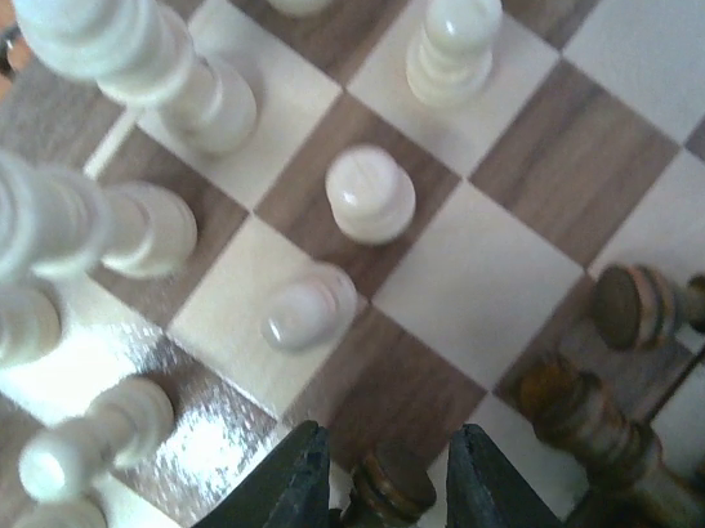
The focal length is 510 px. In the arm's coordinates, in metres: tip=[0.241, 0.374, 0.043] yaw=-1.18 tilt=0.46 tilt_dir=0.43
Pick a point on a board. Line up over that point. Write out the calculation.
Board: at (628, 133)
Spot straight below the gripper: (394, 443)
Error right in the picture ≈ 0.047 m
Error up in the picture ≈ 0.059 m
Picture right, in the arm's axes = (cos(yaw), sin(yaw)) = (cos(-1.18), sin(-1.18)) = (0.381, -0.925)
Picture up, in the arm's axes = (-sin(yaw), cos(yaw)) = (0.925, 0.381)
Move = error right · picture right + error up · picture up = 0.047 · (0.381, -0.925) + 0.059 · (0.925, 0.381) = (0.072, -0.021) m
New position = tip + move = (0.241, 0.374) + (0.072, -0.021) = (0.313, 0.353) m
Distance to move = √(0.072² + (-0.021)²) = 0.075 m
Lined up before the move (within 0.02 m)? 0.075 ≥ 0.02, so no
